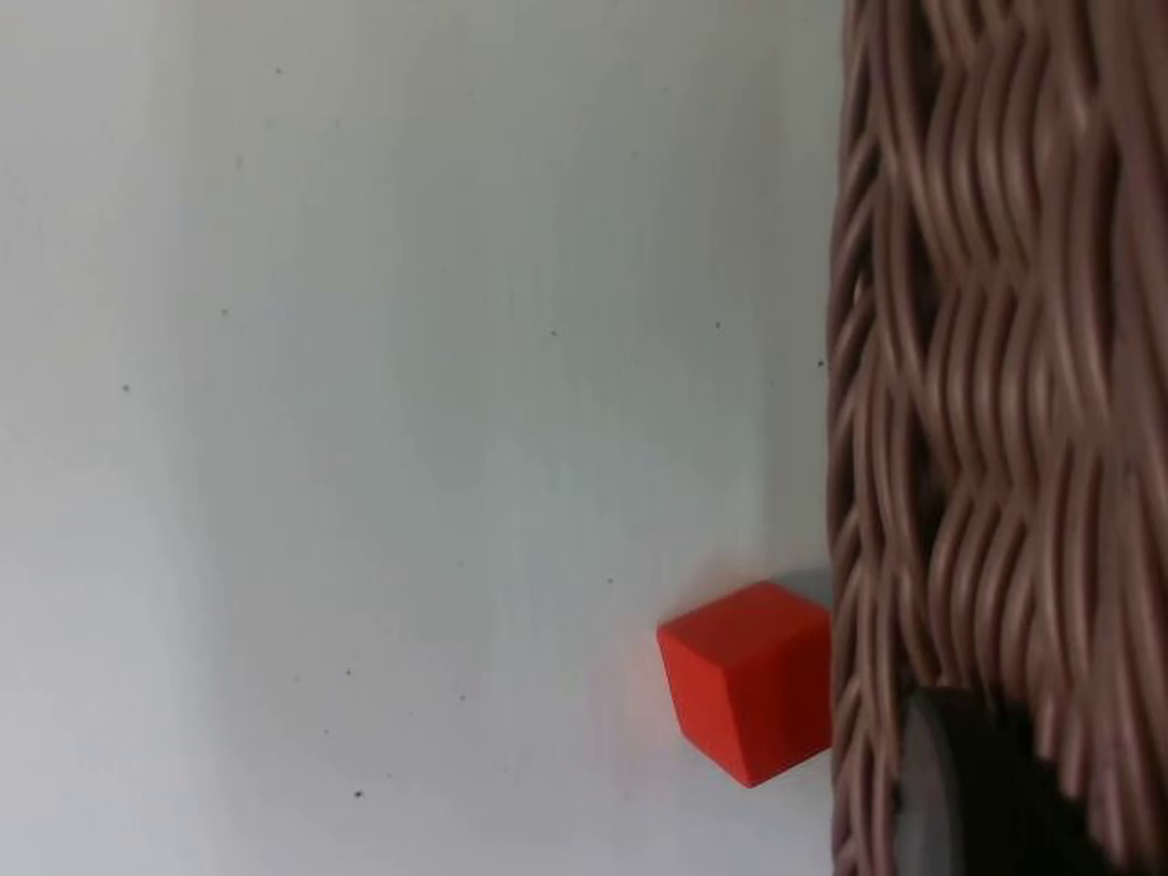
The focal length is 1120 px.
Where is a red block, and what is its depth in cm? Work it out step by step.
Position in the image: (749, 657)
Opposite edges: (723, 599), (795, 763)
Size in the image = √((795 - 723)² + (763 - 599)²) = 179 px
Real size ≈ 3.8 cm
Distance from the camera = focal length × real size / size in the image = 1120 × 3.8 / 179 = 23.8 cm
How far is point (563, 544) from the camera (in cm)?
23.8
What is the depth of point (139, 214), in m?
0.195
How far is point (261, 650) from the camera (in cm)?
21.6
